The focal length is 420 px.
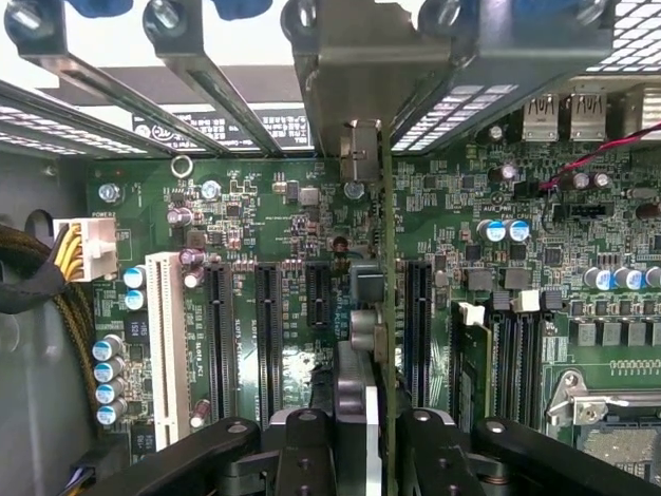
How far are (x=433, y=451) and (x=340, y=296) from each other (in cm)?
9.2

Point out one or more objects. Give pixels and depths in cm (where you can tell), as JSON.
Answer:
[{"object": "green motherboard", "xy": [260, 226], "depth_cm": 17.1}, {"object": "gpu", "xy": [388, 309]}]

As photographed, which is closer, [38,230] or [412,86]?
[412,86]

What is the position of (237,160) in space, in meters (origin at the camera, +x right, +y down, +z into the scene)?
(-0.038, -0.035, 0.169)

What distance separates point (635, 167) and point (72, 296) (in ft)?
0.758

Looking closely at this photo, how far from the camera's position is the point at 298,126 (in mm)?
168

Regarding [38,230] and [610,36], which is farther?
[38,230]

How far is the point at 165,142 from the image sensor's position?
0.141 m

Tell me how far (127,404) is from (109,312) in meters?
0.040

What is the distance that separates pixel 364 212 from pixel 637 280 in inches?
4.45

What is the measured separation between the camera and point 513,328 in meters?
0.171

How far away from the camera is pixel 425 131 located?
0.121 meters

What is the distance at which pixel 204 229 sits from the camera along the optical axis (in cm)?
17.2

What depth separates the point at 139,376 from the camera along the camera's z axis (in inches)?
6.91

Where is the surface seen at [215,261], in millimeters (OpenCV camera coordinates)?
(-47, 5, 172)

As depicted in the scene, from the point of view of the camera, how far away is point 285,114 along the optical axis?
0.168 m

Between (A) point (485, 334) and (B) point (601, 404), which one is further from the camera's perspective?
(B) point (601, 404)

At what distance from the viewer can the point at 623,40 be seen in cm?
10.6
